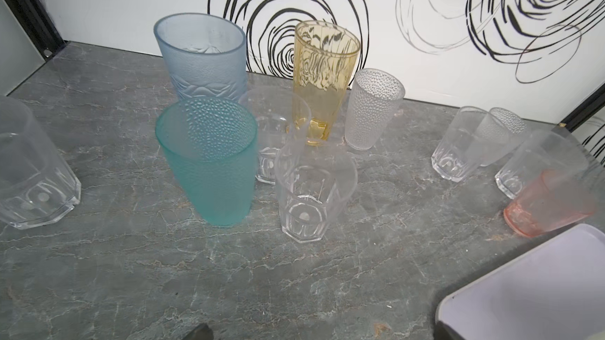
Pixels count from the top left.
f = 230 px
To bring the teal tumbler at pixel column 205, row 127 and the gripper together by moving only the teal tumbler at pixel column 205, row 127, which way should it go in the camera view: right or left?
right
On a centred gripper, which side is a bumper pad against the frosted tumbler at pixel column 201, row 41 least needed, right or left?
right
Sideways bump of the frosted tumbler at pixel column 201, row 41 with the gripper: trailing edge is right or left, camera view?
right
